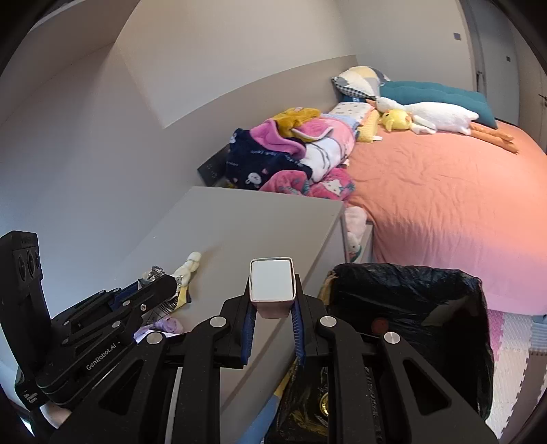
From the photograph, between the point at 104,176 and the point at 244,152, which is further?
the point at 244,152

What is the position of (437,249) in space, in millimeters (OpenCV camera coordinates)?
(586, 71, 583)

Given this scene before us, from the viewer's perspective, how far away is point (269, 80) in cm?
80.4

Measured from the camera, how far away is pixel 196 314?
0.30m

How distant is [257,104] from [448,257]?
97.8cm

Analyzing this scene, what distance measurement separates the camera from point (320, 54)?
1116mm

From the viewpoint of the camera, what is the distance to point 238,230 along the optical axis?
407mm

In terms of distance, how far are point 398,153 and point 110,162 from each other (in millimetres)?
1169

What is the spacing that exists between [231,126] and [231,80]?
200 mm

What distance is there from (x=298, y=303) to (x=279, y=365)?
0.877ft

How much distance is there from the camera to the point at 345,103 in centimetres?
132.9

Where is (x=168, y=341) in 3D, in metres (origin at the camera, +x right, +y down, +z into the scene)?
(-0.040, 0.042, 0.064)

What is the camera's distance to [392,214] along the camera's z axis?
66.3cm

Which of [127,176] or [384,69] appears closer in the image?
[127,176]

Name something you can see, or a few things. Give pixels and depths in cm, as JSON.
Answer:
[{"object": "small pink-sided cardboard box", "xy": [272, 283], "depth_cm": 9.3}, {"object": "black-lined trash bin", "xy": [406, 307], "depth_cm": 36.8}, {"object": "grey desk", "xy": [239, 232], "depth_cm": 40.3}]

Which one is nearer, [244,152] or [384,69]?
[244,152]

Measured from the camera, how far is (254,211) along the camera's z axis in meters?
0.43

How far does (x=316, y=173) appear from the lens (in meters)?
0.69
